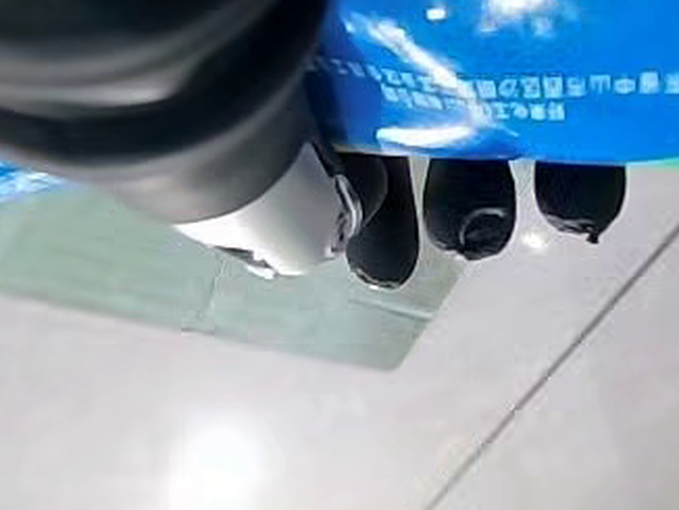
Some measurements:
Prompt: Between pixel (x=586, y=225) and pixel (x=265, y=109), which is at greater depth? Reply in plain English.
Response: I'd go with pixel (x=586, y=225).

Prompt: Find which of pixel (x=111, y=144) and pixel (x=325, y=255) lies farther from the camera. Reply in plain English.
Response: Pixel (x=325, y=255) is the more distant one.

Prompt: What depth would a depth sensor at the camera report for pixel (x=84, y=38)? Round it. Reply in plain English.
Response: Looks like 6 cm.

Prompt: Estimate the true distance between pixel (x=163, y=196) and pixel (x=592, y=34). Round it. Reply in plain English.
Response: I get 6 cm.

